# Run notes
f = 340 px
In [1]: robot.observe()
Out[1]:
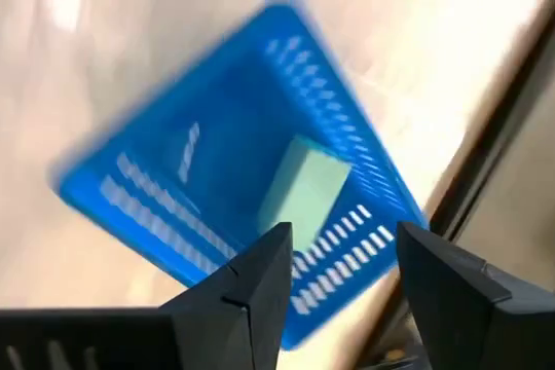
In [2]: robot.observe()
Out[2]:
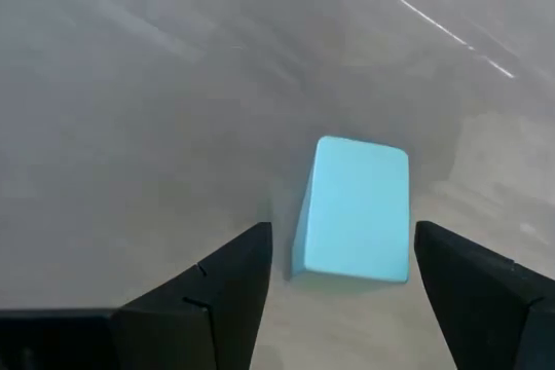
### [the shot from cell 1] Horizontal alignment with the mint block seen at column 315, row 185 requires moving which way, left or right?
Easy: left.

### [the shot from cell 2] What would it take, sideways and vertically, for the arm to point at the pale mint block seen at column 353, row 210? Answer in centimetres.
0.2 cm left and 1.6 cm up.

